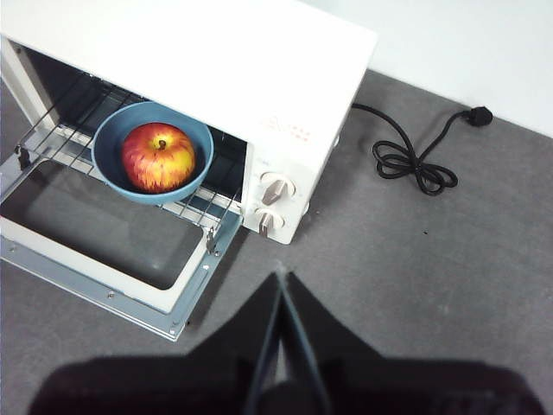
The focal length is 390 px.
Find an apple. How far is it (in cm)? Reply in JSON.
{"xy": [158, 157], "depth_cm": 37.9}
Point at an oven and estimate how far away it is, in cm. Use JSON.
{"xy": [268, 73], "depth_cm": 38.1}
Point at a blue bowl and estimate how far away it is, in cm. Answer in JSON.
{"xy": [110, 136], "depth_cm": 41.2}
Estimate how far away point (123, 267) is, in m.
0.476
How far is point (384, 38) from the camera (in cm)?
65.1
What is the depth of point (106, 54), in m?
0.354
